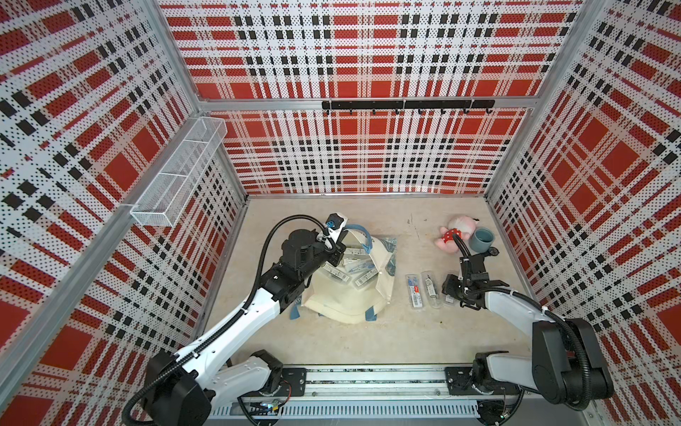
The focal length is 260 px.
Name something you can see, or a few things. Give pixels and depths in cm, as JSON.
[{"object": "white wire mesh basket", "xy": [203, 142], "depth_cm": 79.2}, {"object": "teal ceramic cup", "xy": [483, 238], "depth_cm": 103.3}]
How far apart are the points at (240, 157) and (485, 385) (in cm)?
117.0
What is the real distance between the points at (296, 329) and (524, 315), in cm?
65.0
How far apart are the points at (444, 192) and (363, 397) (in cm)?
93.1
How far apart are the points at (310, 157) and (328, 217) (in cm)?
58.9
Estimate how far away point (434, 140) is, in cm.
106.7
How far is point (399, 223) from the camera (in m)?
1.132
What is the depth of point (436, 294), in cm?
90.7
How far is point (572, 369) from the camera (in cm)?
41.9
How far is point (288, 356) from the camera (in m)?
0.801
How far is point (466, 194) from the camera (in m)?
1.263
